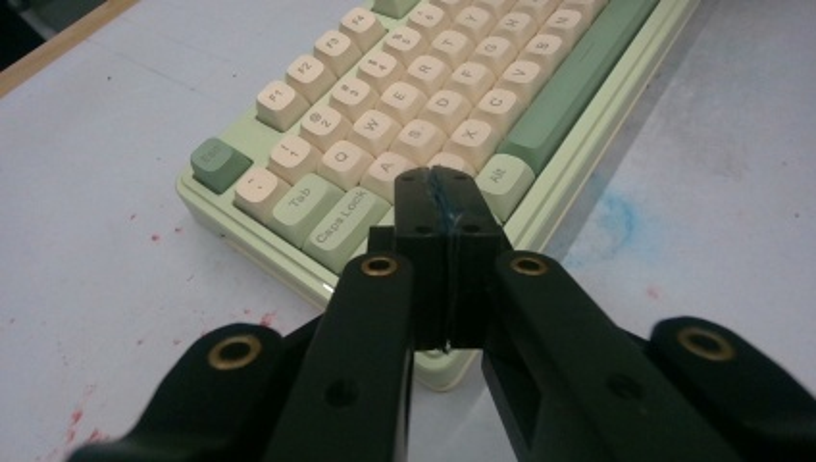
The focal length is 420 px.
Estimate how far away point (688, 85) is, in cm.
18.7
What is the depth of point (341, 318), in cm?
6.6
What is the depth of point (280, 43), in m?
0.273
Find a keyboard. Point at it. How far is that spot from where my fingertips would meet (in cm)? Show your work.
Where the fingertips would meet: pixel (426, 213), depth ≈ 10.8 cm
Keyboard: pixel (414, 106), depth ≈ 17.3 cm
Forward = object depth − fingertip depth = 17.3 − 10.8 = 6.5 cm
Right of the fingertips ≈ -0.2 cm
Down from the fingertips ≈ -4.7 cm
Straight-line distance = √(forward² + right² + down²) = √(6.5² + (-0.2)² + (-4.7)²) = 8.0 cm
